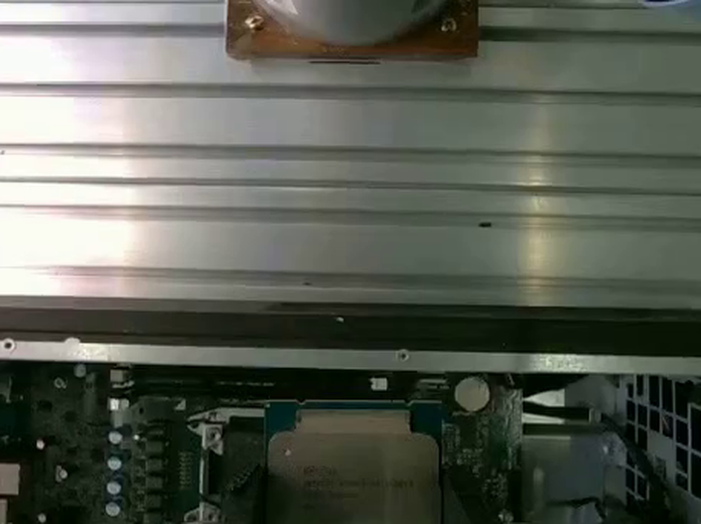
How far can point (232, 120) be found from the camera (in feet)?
1.299

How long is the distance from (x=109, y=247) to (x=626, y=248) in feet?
1.084

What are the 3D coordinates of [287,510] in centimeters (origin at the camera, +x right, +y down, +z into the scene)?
(-1.6, 6.2, 15.1)

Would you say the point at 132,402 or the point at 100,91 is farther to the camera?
the point at 100,91

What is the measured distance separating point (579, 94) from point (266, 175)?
0.211 m

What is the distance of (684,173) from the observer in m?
0.396

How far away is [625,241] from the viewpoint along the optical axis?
39.0cm

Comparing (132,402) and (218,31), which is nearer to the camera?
(132,402)

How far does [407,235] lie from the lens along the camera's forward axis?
39.3cm

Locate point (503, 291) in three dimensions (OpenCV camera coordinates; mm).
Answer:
(97, 19, 392)

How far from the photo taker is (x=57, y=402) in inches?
13.95

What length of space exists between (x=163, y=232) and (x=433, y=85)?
20.1cm

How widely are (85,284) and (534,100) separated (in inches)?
12.46

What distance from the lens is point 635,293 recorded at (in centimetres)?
39.0

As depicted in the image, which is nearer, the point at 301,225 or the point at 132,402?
the point at 132,402

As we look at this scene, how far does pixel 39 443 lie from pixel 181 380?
0.090 m

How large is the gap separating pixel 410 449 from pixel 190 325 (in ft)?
0.360

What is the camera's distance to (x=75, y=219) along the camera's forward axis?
39.1 centimetres

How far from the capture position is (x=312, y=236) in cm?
39.2

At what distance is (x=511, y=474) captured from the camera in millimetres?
362

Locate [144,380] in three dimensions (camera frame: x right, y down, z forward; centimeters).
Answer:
(-12.2, 7.0, 35.5)
